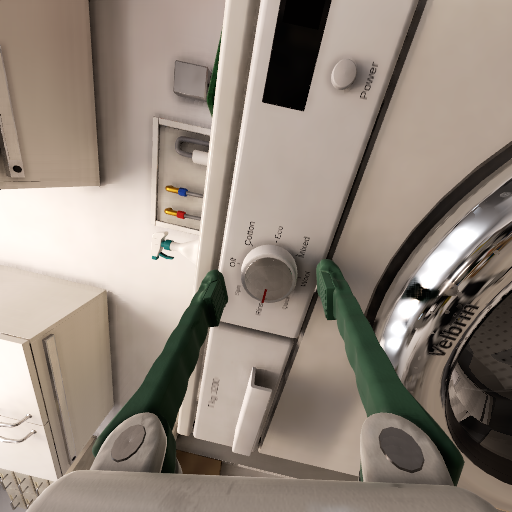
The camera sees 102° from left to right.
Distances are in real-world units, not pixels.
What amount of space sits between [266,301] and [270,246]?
0.05 meters

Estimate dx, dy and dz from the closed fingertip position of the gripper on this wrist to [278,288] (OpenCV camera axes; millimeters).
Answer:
(8, 5, 5)

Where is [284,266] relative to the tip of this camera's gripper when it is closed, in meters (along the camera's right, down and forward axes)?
(0.012, -0.014, -0.002)

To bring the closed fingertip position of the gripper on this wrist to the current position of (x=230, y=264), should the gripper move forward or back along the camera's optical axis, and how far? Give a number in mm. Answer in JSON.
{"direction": "forward", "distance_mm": 24}

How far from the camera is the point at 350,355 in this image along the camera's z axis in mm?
99

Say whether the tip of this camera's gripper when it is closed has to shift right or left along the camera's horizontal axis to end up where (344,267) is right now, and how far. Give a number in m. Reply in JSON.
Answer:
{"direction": "right", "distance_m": 0.071}

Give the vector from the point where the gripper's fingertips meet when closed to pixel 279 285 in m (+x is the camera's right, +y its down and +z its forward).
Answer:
(0.008, 0.003, 0.004)

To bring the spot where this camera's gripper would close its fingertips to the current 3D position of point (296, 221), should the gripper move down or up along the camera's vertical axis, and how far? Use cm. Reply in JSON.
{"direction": "up", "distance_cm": 5.3}

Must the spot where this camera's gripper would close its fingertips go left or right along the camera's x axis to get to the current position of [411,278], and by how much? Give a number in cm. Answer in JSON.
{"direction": "right", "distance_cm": 11.4}

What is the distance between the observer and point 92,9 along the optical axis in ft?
1.94

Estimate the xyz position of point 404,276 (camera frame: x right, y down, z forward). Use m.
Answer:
(0.125, 0.017, 0.174)

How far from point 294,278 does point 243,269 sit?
0.04 meters

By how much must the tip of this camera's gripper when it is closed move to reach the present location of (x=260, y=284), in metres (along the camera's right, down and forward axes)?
(-0.008, 0.002, 0.006)

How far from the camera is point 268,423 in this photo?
0.28m

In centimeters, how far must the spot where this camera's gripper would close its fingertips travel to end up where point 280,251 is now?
2.9

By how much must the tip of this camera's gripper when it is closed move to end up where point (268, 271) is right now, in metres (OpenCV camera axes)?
(-0.001, -0.010, 0.001)

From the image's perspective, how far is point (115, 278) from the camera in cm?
90.5

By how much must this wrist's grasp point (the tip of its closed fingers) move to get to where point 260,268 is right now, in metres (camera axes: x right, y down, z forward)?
(-0.008, -0.012, 0.000)

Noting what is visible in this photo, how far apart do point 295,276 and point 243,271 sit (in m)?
0.04

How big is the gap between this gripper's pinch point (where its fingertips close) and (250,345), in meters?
0.10
